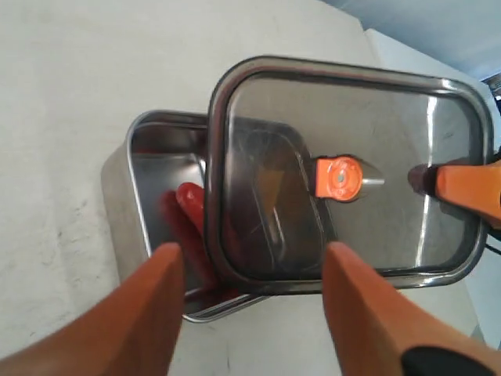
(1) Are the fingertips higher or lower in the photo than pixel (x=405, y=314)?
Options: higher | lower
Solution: higher
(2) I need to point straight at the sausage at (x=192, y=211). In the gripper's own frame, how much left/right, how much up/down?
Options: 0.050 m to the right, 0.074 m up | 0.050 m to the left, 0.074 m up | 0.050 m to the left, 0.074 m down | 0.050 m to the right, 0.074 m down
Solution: 0.050 m to the left, 0.074 m down
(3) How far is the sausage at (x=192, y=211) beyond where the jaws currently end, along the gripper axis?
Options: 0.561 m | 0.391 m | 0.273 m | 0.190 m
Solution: 0.190 m
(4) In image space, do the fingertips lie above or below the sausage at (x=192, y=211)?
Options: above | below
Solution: below
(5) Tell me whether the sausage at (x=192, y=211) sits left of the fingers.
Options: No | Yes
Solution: Yes
